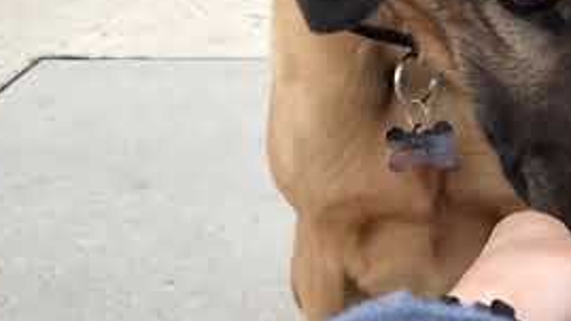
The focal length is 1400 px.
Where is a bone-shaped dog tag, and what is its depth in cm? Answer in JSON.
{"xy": [423, 149], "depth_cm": 78.8}
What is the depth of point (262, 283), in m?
1.049
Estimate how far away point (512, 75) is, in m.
0.703
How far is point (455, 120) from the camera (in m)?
0.818
